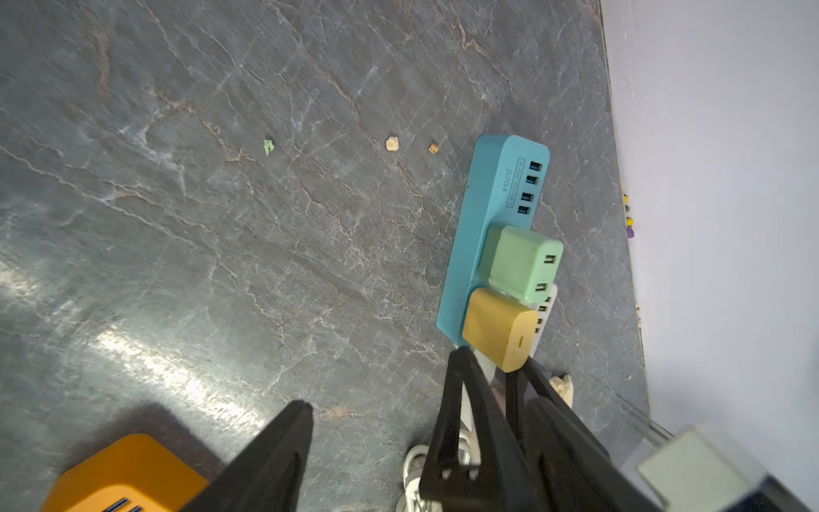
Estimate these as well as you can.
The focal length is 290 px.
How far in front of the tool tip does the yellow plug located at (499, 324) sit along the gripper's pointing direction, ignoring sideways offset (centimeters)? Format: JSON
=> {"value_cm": 9.2}
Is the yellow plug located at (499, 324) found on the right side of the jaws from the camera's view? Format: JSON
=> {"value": true}
